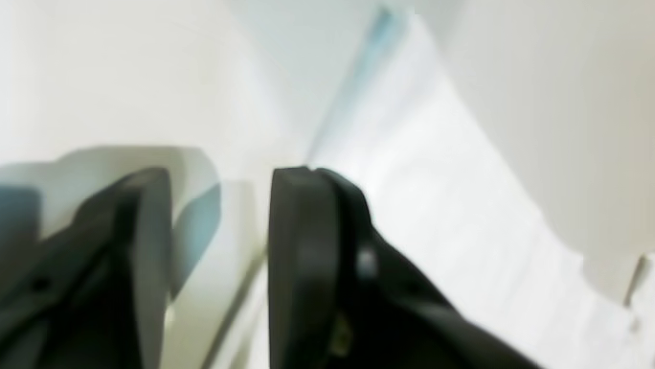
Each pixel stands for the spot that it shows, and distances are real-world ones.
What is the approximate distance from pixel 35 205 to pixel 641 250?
0.480m

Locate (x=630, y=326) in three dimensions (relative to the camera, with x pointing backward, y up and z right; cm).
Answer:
(-47.7, -12.2, 25.3)

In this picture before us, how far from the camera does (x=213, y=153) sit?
5.29 inches

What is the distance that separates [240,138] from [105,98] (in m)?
0.040

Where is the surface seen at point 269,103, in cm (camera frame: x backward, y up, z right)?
(-14.7, 2.2, -1.7)

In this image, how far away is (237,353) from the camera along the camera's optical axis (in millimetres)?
146

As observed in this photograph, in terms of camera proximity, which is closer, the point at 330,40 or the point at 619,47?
the point at 330,40

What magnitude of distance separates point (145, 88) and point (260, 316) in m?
0.073

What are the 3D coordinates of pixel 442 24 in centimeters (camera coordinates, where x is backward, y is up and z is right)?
(-20.9, 5.8, 4.1)

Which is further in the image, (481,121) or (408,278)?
(481,121)

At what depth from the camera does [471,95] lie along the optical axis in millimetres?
231

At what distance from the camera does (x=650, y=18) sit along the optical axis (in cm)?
39.7

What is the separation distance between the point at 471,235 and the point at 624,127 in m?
0.203

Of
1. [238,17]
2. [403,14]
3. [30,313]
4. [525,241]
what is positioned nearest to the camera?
[30,313]

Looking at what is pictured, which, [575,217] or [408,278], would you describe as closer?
[408,278]

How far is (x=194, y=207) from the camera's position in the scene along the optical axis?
131 mm

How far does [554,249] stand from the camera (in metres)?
0.323

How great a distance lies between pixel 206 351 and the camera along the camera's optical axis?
0.137 metres

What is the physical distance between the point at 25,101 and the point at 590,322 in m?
0.398

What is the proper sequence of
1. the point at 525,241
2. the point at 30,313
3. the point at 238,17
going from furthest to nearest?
the point at 525,241 > the point at 238,17 > the point at 30,313

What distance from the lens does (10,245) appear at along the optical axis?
0.318 feet

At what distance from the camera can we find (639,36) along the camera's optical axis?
0.383 metres
